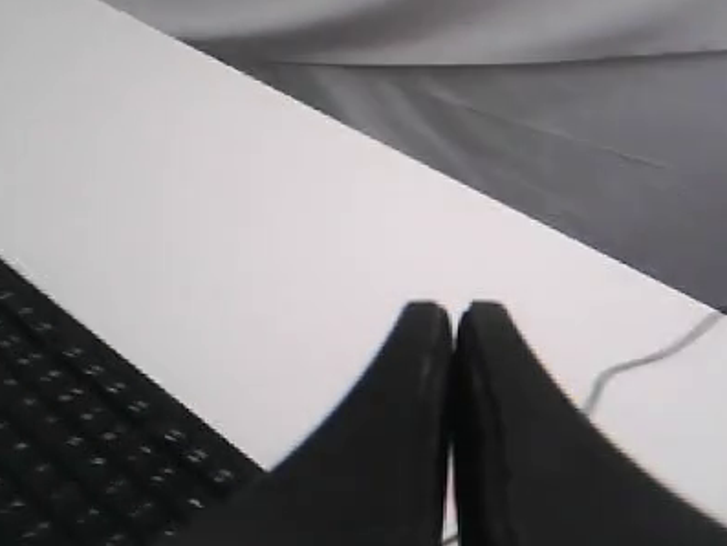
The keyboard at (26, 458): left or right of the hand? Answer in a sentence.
With the gripper as reference, the keyboard at (26, 458) sits to the left.
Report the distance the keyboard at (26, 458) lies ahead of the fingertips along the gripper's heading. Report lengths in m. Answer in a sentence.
The approach-axis offset between the TCP and the keyboard at (26, 458) is 0.26 metres.
